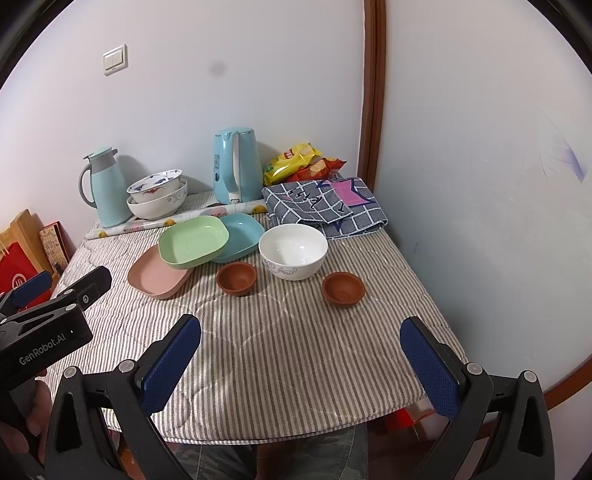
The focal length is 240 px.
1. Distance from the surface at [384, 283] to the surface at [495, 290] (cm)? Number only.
23.8
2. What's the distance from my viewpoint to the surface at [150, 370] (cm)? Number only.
6.3
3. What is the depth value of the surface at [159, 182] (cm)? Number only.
65.0
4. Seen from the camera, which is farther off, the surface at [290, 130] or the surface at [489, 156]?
surface at [290, 130]
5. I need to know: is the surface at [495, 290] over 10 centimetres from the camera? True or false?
true
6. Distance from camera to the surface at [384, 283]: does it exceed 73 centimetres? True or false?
false
